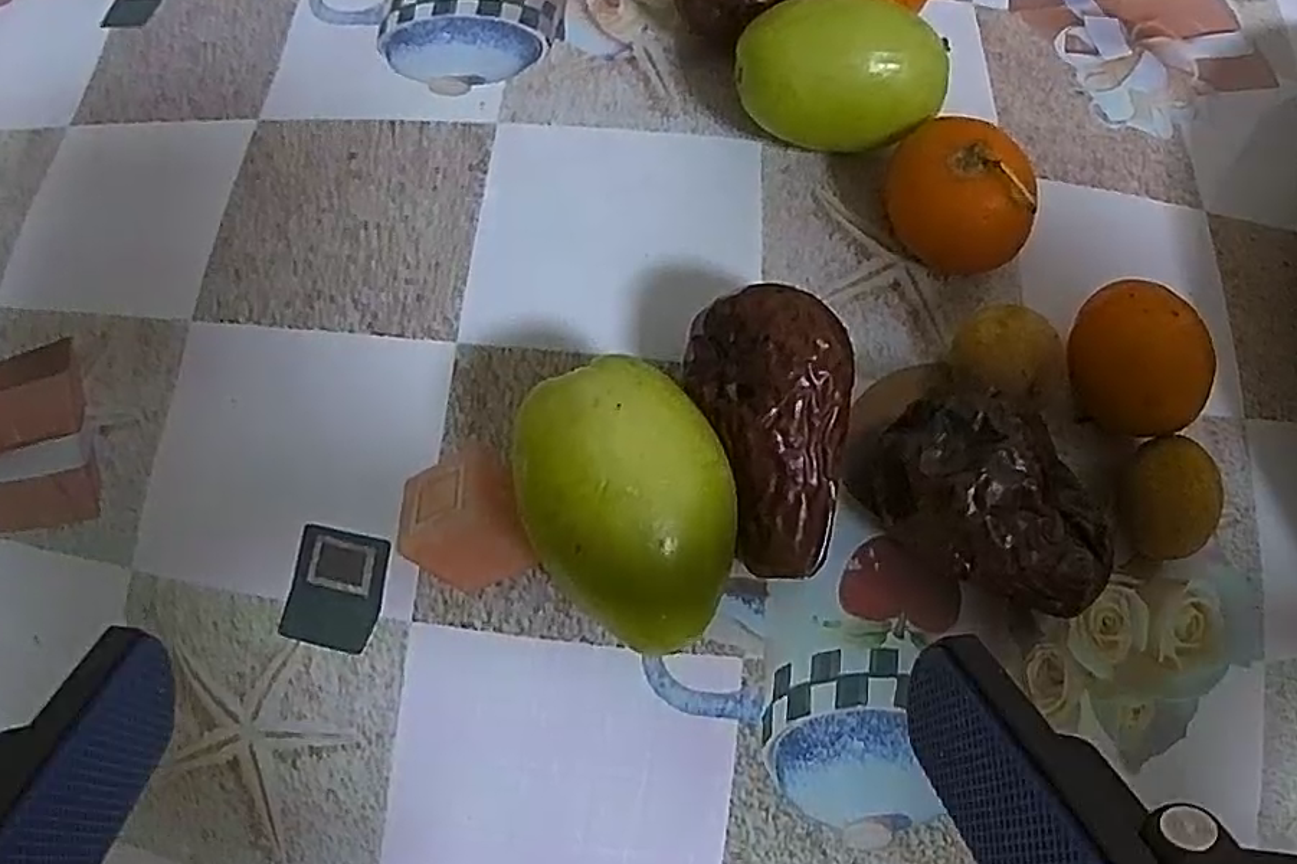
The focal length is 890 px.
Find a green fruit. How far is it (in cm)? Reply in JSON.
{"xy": [626, 483], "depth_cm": 14.4}
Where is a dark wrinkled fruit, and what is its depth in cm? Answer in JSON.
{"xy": [770, 353], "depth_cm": 15.8}
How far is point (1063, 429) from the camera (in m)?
0.17
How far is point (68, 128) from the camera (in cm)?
23.1
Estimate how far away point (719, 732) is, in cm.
15.8
